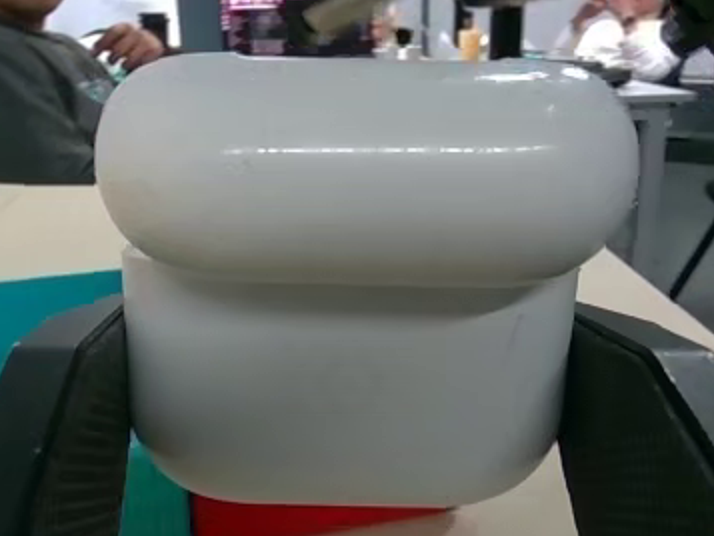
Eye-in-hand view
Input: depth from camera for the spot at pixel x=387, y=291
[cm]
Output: Depth: 8.2 centimeters.
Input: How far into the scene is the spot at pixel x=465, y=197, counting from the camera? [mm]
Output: Looks like 75 millimeters.
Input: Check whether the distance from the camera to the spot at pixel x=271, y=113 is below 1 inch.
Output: no
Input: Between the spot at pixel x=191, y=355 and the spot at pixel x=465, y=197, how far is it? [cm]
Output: Roughly 3.3 centimeters in a straight line.
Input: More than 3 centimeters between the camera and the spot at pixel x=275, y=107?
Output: yes
